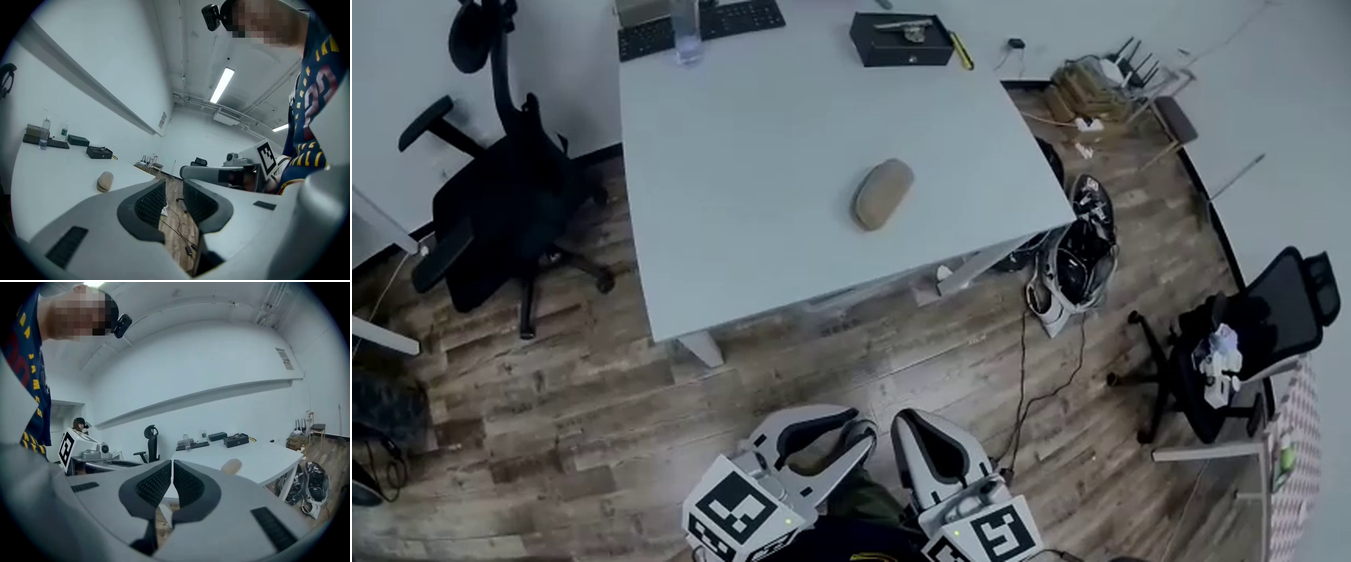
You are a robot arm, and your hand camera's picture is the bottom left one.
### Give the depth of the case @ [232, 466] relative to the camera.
roughly 38 cm

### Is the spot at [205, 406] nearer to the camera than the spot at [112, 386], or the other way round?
the spot at [205, 406]

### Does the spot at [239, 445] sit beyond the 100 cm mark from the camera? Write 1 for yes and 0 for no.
0

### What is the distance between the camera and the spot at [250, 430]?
roughly 105 cm

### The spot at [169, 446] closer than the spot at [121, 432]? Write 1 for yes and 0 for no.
1

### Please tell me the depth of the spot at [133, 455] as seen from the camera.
roughly 153 cm

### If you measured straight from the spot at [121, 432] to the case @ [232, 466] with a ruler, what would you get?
roughly 192 cm

